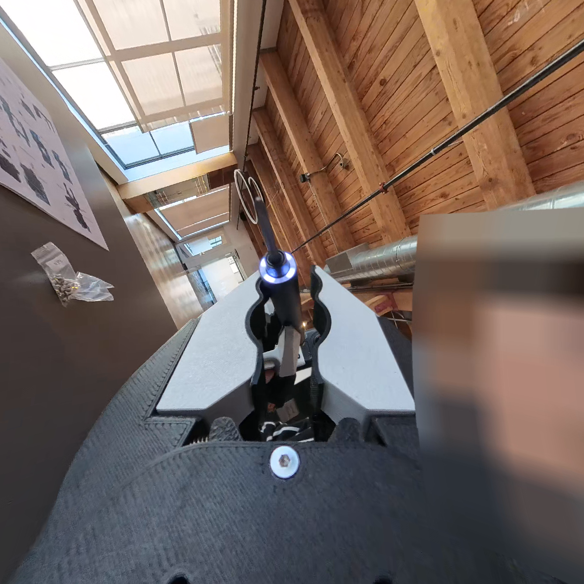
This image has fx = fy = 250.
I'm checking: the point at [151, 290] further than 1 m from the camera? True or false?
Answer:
False.
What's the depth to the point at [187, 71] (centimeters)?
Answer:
389.8 cm.
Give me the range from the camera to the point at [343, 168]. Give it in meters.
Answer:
3.454 m.
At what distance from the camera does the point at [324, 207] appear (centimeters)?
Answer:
399.5 cm.
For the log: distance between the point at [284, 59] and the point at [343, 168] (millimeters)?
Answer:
2021 mm.
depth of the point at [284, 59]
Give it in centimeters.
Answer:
374.8 cm.
